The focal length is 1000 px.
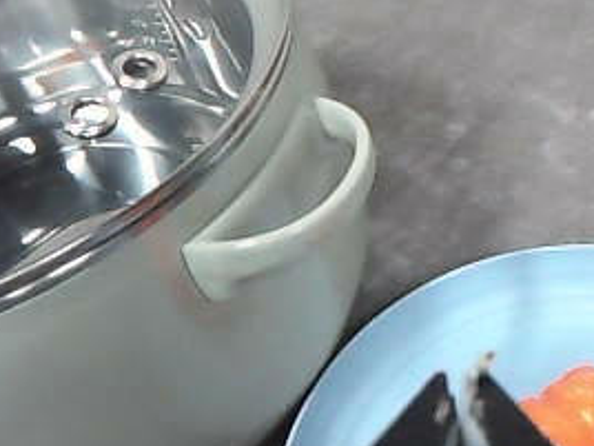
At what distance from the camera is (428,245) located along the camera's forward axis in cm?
43.3

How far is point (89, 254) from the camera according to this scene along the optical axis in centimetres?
27.7

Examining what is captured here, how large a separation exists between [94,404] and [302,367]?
0.080 meters

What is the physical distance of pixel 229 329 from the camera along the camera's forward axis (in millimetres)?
314

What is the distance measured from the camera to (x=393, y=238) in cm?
44.1

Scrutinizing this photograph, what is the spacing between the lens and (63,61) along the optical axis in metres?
0.442

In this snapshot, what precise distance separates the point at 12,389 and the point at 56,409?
15 mm

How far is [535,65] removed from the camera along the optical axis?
500mm

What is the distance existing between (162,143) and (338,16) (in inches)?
6.92

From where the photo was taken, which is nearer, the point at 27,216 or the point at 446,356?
the point at 446,356

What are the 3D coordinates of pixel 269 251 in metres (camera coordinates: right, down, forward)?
(-0.008, 0.008, 0.286)

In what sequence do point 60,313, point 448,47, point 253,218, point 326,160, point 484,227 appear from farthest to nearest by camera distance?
point 448,47, point 484,227, point 326,160, point 253,218, point 60,313

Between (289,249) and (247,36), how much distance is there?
0.103 m

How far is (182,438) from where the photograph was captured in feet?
1.060

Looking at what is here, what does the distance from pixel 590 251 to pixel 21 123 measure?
0.800 feet

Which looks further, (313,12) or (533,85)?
(313,12)

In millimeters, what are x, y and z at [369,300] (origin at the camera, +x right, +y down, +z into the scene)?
(30, 33, 421)

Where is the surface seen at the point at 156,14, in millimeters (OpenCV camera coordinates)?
(-56, -84, 418)

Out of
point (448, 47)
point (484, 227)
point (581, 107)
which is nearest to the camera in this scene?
point (484, 227)

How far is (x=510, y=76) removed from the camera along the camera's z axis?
499 millimetres

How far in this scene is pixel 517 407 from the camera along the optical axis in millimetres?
111

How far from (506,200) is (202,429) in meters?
0.182

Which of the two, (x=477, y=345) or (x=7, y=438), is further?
(x=477, y=345)
